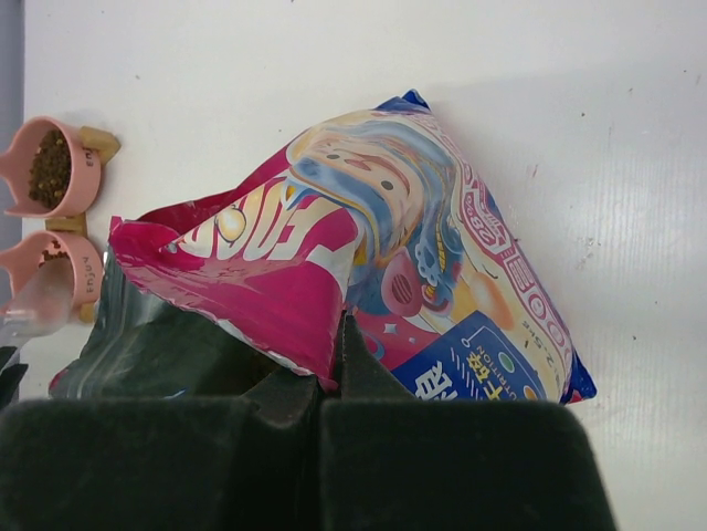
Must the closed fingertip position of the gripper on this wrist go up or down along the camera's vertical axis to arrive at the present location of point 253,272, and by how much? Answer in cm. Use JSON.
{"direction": "up", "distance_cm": 1.8}

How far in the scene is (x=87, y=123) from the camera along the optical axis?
0.59 metres

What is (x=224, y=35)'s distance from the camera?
0.51 m

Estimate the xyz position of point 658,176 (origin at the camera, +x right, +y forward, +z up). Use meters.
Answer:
(0.252, 0.357, 0.076)

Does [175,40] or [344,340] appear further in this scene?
[175,40]

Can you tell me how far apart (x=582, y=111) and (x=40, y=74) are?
714 millimetres

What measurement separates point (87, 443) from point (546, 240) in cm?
40.7

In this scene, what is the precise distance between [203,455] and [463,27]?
0.46m

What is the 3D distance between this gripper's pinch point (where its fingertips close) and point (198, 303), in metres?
0.05

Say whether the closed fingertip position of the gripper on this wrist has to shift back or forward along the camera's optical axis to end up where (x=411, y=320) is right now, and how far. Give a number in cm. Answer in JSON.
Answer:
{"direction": "forward", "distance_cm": 4.4}

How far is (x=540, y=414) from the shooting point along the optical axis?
34 mm

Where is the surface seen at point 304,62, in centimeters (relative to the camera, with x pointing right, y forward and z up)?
(-5.7, 46.9, 22.3)

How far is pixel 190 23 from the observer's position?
522 mm

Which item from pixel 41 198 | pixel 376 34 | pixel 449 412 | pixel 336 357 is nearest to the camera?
pixel 449 412

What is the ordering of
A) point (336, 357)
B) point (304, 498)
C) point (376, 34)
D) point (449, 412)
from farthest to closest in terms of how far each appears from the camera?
1. point (376, 34)
2. point (336, 357)
3. point (304, 498)
4. point (449, 412)

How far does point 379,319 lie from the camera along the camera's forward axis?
17.8cm

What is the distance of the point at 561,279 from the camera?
38.6 cm

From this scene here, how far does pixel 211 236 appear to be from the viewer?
0.493ft

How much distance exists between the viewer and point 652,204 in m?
0.36

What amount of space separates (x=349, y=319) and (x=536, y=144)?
0.33 meters

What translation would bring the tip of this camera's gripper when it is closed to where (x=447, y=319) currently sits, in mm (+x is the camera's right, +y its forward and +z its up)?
(51, 63, -5)

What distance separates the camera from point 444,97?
41.7cm

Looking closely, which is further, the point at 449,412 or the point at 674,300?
the point at 674,300

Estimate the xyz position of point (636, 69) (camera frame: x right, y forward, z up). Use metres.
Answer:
(0.235, 0.359, 0.166)

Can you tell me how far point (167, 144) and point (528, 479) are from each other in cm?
59.3

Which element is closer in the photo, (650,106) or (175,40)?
(650,106)

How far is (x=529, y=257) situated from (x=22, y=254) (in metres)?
0.63
